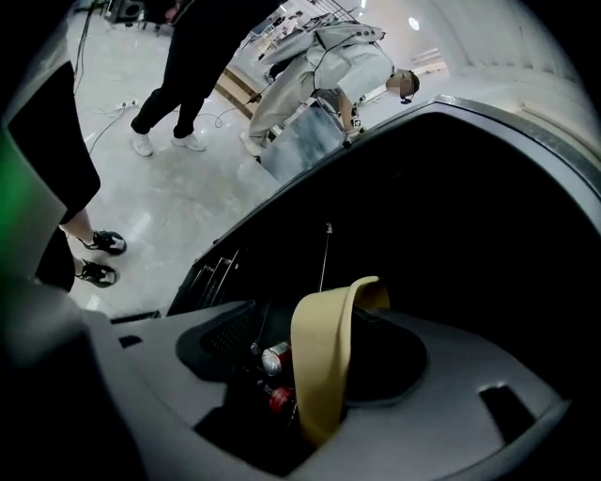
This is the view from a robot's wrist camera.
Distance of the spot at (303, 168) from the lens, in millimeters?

Maybe 1275 millimeters.

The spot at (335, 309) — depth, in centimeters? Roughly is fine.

It's roughly 7 centimeters from the lens.

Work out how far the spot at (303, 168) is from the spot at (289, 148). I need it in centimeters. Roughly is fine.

roughly 23 centimeters

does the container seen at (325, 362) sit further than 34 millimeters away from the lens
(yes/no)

yes

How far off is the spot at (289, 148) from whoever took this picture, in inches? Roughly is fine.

Looks like 46 inches.

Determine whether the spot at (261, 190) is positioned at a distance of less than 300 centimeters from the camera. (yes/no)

yes

